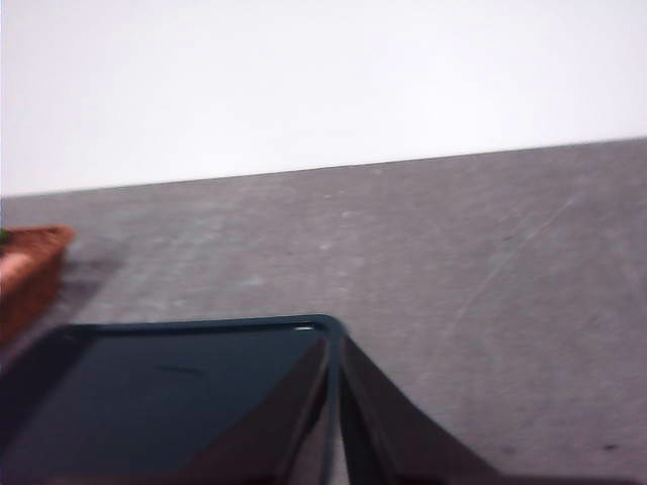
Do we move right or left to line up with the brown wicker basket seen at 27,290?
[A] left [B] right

A

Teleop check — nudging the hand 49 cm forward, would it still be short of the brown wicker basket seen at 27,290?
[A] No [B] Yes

A

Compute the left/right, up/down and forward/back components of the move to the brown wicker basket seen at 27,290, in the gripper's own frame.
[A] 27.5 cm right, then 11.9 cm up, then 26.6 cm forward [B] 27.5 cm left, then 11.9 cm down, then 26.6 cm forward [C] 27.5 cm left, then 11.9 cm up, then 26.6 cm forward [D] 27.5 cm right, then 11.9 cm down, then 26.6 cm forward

B

